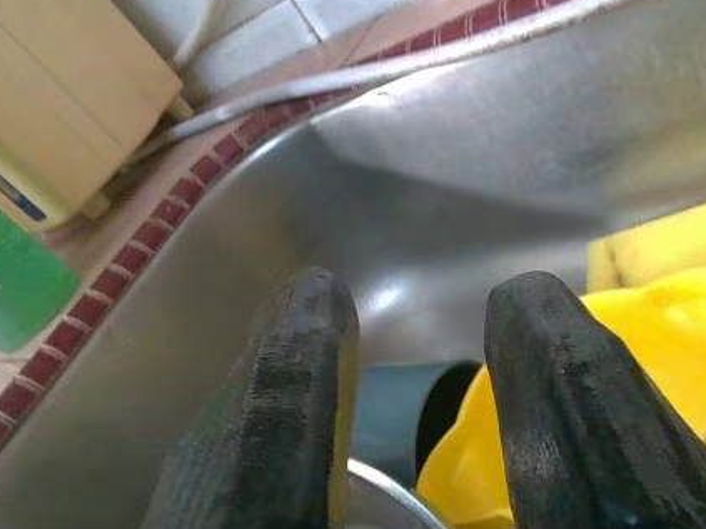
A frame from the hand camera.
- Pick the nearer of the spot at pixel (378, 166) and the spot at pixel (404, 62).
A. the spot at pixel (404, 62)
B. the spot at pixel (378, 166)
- A
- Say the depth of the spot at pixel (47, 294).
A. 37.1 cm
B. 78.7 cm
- A
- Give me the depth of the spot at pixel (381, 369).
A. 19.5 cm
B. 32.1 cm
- B
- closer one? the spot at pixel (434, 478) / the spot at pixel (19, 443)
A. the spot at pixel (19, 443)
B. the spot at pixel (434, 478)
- B
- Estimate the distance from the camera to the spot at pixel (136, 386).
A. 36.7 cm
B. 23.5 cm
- A
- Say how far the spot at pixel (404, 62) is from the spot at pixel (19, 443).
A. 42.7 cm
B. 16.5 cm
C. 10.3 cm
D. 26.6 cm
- D
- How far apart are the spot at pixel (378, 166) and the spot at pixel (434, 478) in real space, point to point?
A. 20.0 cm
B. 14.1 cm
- A
